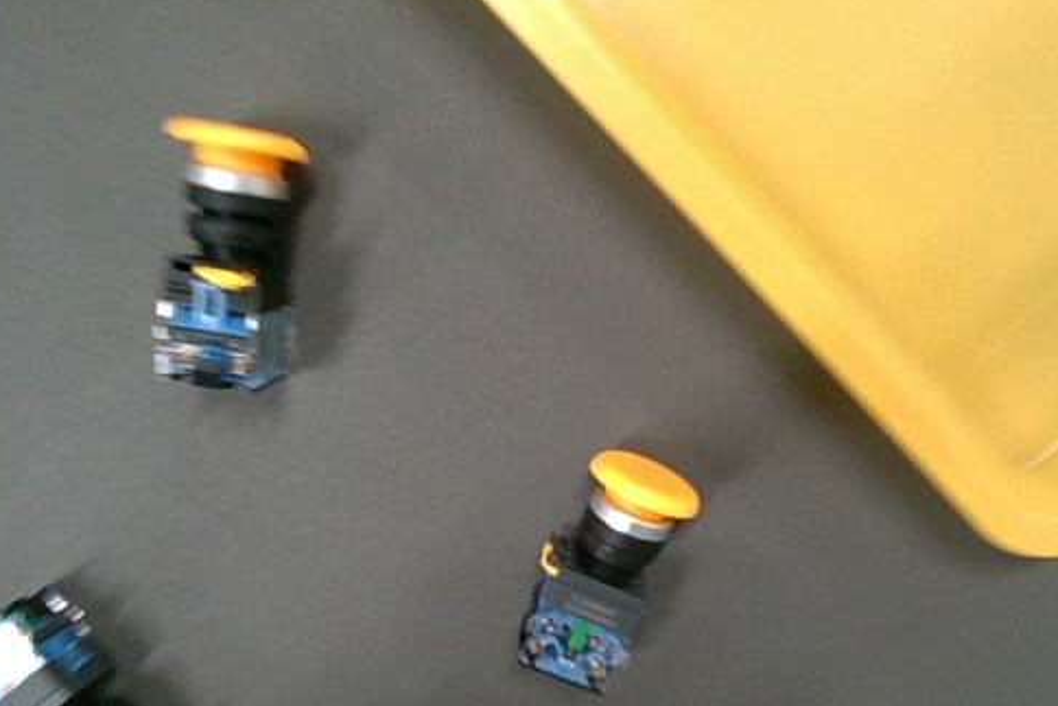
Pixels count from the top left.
From the image, estimate how long the yellow-capped button at (645, 488) really is. Answer: 1.5 inches
